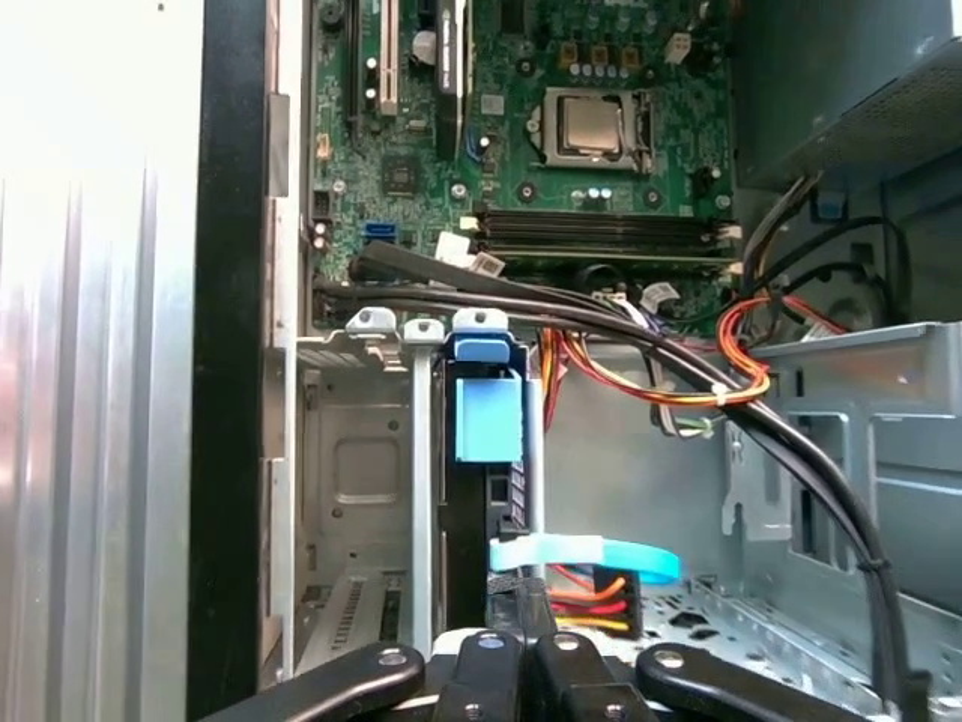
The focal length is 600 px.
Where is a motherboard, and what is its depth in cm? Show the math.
Position in the image: (556, 131)
Opposite edges: (313, 157), (731, 157)
Size in the image = 731 - 313 = 418 px
Physical size ≈ 24.4 cm
Depth = focal length × physical size / size in the image = 600 × 24.4 / 418 = 35.0 cm
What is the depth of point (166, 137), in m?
0.34
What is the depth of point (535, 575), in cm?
18.0
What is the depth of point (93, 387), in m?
0.32
